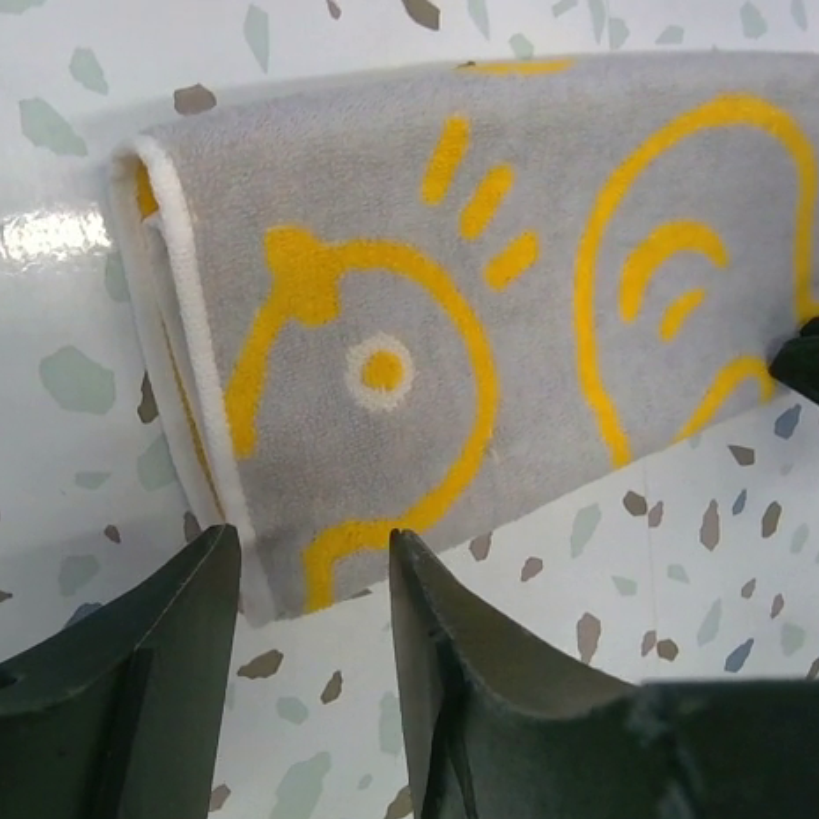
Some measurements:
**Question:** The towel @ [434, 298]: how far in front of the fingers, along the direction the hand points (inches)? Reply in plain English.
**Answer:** The gripper's remaining advance to be level with the towel @ [434, 298] is 2.4 inches.

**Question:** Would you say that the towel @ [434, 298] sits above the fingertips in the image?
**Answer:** Yes.

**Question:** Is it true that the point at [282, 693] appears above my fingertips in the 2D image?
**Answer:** No.

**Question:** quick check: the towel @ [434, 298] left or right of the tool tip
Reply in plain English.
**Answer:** Measured against the claw, the towel @ [434, 298] lies right.

